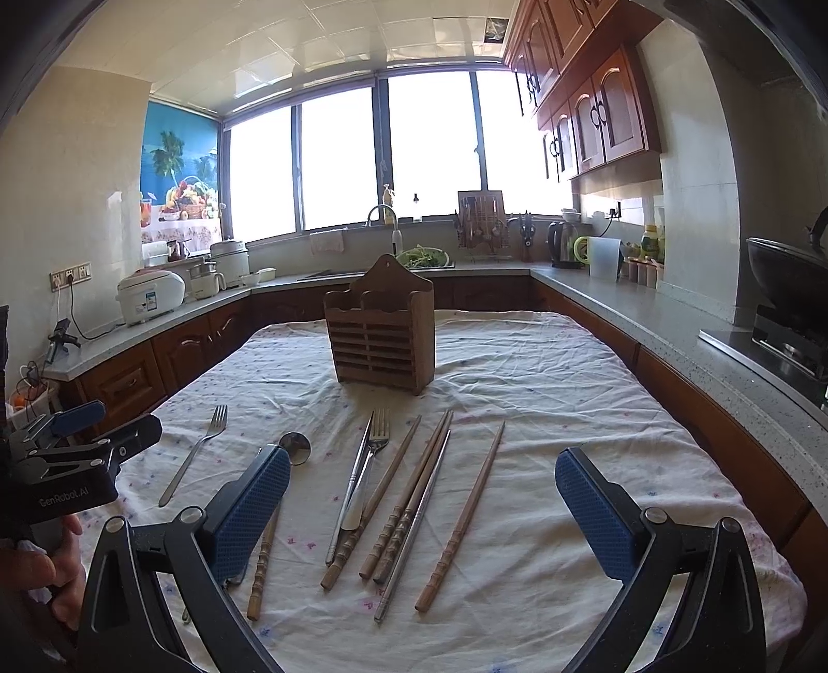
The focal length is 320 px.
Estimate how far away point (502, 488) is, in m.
0.26
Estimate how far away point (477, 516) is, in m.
0.23
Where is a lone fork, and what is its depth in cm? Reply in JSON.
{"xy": [194, 453], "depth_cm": 30.2}
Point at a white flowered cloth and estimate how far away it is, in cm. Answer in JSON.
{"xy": [543, 372], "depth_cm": 46.1}
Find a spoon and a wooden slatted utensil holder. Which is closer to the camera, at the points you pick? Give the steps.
Spoon: at (295, 445), depth ~ 30.4 cm
Wooden slatted utensil holder: at (383, 339), depth ~ 42.6 cm
Compare the depths: 30.4 < 42.6
Closer to the camera: spoon
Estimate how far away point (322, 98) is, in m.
1.73
